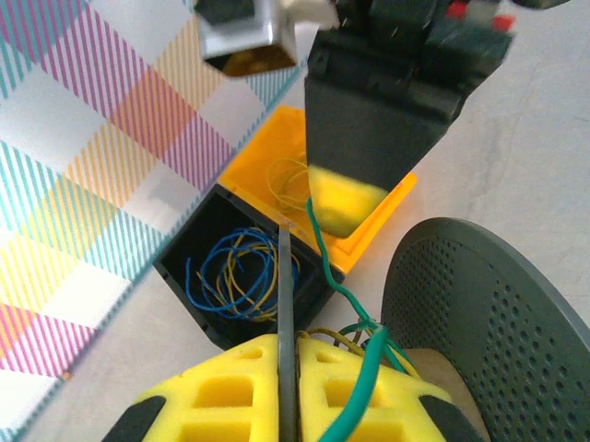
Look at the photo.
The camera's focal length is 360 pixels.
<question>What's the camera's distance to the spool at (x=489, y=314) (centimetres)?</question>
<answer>Its depth is about 11.1 cm.</answer>
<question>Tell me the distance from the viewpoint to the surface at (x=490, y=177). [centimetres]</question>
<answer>It's roughly 34.9 cm from the lens.</answer>
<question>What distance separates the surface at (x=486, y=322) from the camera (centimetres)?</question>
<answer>Maybe 11.3 cm.</answer>
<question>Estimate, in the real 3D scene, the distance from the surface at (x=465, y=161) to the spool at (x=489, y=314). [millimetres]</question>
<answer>Best guess: 298 mm.</answer>
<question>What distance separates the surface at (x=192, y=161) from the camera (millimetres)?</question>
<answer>Estimated at 548 mm.</answer>
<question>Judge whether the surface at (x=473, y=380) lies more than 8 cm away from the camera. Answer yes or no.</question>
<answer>Yes.</answer>
